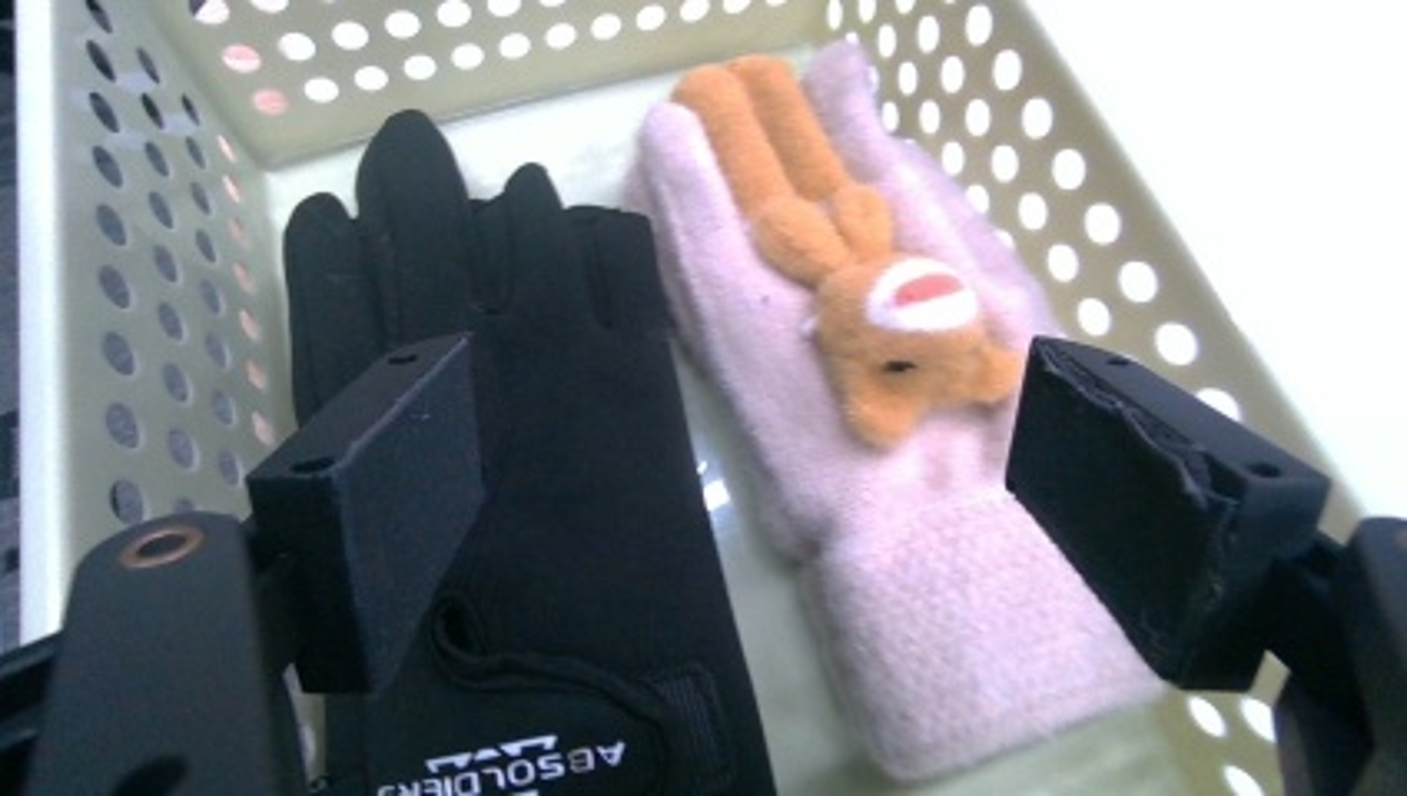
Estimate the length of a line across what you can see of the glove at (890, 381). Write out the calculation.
Physical size ≈ 19.4 cm
Edge pixels: (747, 59), (1047, 736)
Size in pixels = sqrt((1047 - 747)^2 + (736 - 59)^2) = 740 px
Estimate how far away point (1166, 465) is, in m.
0.07
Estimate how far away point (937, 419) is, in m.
0.16
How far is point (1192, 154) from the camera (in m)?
0.25
